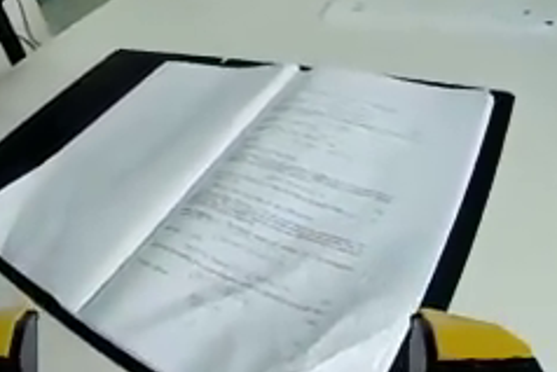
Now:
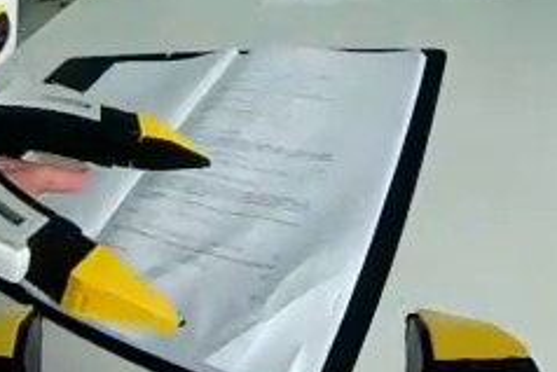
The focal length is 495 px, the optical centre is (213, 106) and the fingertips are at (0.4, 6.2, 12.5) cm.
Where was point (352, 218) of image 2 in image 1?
[407, 268]
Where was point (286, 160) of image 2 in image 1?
[343, 195]
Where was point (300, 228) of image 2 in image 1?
[353, 272]
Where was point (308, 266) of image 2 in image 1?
[358, 315]
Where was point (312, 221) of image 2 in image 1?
[366, 266]
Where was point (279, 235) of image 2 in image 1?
[330, 277]
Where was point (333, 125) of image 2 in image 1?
[395, 162]
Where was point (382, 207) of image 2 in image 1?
[438, 259]
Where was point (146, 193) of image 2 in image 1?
[190, 211]
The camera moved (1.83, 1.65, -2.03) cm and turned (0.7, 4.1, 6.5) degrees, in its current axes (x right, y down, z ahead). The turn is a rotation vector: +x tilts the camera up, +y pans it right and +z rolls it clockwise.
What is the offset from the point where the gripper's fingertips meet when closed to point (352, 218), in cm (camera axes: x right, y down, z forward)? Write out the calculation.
Same point in image 1: (407, 268)
Lens distortion: too large to triangulate
Depth by eye ~ 27.9 cm
Right of the camera ~ 8.2 cm
Down from the camera ~ 6.6 cm
From the fingertips = (right, down, depth) - fingertips = (8.2, 6.6, 27.9) - (0.4, 6.2, 12.5) = (7.8, 0.4, 15.4) cm
If I closed now, would that point be between the fingertips? no
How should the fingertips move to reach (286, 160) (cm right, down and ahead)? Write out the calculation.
Same point in image 1: (343, 195)
Lens distortion: too large to triangulate
Depth by eye ~ 34.1 cm
Right of the camera = (x - centre x) * depth / focal length = (286 - 213) * 34.1 / 495 = 5.0 cm
Down from the camera = (y - centre y) * depth / focal length = (160 - 106) * 34.1 / 495 = 3.7 cm
From the fingertips = (right, down, depth) - fingertips = (5.0, 3.7, 34.1) - (0.4, 6.2, 12.5) = (4.6, -2.5, 21.6) cm
If I closed now, would that point be between the fingertips? no
